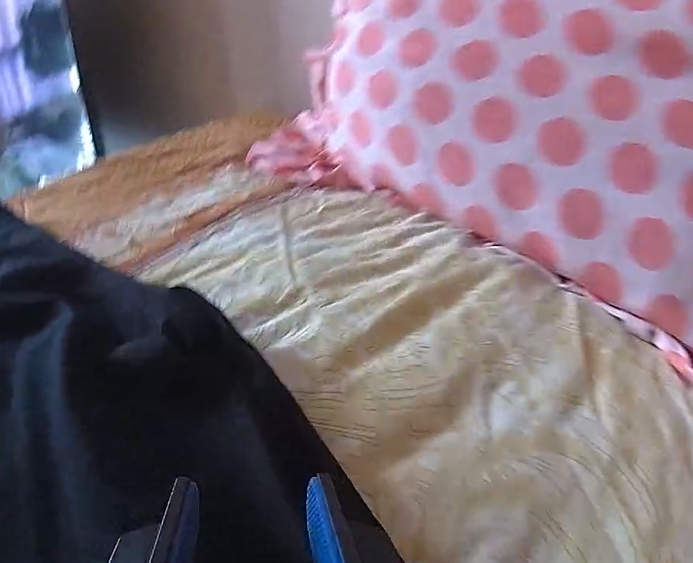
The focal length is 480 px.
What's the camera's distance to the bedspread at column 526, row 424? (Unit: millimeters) Approximately 193 millimeters.
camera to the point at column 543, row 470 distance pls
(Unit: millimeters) It's 174 millimeters away.
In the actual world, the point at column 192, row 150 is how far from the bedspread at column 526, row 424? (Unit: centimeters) Close to 41.4 centimeters.
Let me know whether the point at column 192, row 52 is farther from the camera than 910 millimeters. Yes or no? No
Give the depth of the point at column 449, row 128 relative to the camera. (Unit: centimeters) I'd estimate 30.1 centimeters.
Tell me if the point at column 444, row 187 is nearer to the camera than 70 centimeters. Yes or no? Yes
